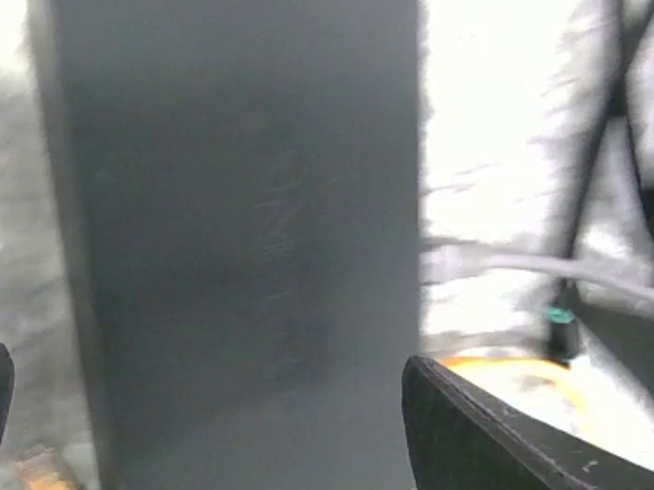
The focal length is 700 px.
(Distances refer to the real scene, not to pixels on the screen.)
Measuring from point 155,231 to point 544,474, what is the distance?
0.333 feet

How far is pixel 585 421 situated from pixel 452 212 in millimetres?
133

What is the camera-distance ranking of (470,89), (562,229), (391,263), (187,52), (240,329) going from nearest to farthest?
(187,52) → (240,329) → (391,263) → (470,89) → (562,229)

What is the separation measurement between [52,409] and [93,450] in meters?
0.02

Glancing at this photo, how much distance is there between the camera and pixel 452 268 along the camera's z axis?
25.1 cm

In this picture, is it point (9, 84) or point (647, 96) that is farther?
point (647, 96)

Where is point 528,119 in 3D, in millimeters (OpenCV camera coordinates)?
(70, -44, 258)

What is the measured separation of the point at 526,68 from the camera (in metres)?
0.25

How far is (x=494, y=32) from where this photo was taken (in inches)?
9.48

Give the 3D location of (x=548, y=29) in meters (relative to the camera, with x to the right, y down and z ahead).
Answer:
(0.075, -0.074, 0.255)

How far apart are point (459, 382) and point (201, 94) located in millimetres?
85

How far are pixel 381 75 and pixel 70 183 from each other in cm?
8.6

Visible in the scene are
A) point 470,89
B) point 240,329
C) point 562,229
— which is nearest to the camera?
point 240,329

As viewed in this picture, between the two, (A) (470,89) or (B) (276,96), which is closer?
(B) (276,96)

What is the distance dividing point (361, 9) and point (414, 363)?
0.09 metres

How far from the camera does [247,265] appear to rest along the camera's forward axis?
0.569 ft

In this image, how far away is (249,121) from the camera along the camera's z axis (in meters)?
0.17

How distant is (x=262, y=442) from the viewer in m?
0.19

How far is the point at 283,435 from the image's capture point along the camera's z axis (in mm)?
190

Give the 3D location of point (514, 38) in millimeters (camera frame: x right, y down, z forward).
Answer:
(62, -69, 246)

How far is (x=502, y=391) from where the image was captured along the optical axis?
280 millimetres

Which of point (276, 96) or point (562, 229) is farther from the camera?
point (562, 229)

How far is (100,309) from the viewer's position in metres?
0.15
